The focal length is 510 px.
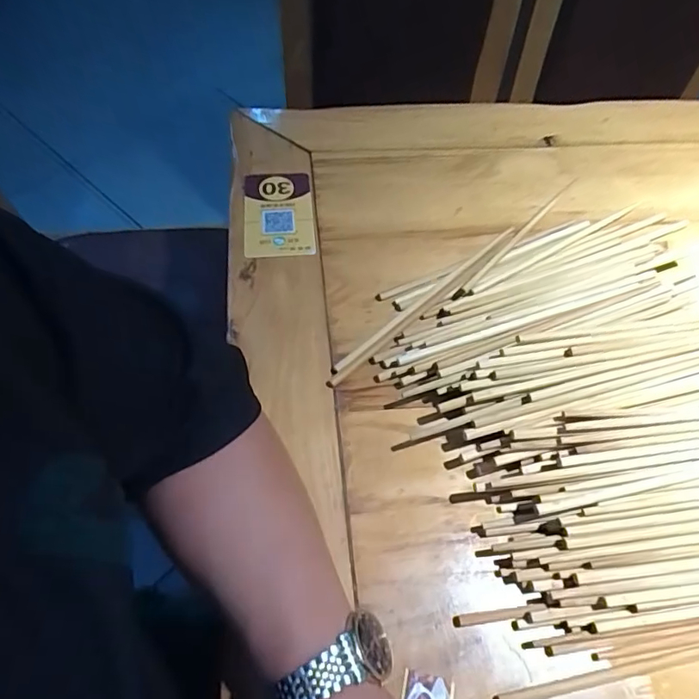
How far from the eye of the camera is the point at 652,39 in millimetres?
1051

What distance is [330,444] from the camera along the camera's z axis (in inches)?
15.77

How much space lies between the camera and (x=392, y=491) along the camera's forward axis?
0.38 meters

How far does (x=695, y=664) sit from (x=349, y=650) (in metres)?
0.24

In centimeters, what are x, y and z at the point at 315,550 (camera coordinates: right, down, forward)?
(-2.1, 12.6, 32.1)

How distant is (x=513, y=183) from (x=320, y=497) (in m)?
0.41

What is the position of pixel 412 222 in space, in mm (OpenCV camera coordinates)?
(65, -131, 529)

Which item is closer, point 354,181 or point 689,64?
point 354,181

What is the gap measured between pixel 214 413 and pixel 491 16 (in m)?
1.00

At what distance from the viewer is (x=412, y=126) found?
0.60 m

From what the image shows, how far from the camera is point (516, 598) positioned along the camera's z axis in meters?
0.35

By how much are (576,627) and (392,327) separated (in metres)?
0.26

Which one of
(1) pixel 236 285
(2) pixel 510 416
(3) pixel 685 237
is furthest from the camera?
(3) pixel 685 237

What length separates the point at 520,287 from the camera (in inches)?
18.59

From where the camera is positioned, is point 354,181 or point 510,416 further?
point 354,181

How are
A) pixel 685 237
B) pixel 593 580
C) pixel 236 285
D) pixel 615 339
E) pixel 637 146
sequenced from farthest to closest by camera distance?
pixel 637 146 > pixel 685 237 > pixel 236 285 > pixel 615 339 > pixel 593 580

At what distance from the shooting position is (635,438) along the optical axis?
1.240ft

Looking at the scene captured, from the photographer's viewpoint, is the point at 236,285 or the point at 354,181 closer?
the point at 236,285

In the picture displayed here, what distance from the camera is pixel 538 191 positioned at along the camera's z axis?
56.5 cm

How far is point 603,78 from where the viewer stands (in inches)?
43.70

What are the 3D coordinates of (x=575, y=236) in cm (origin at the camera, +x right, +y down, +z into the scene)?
(23.2, -11.6, 52.6)

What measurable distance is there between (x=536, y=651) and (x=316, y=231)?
39.4 cm

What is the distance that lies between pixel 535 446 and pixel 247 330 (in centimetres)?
25.4
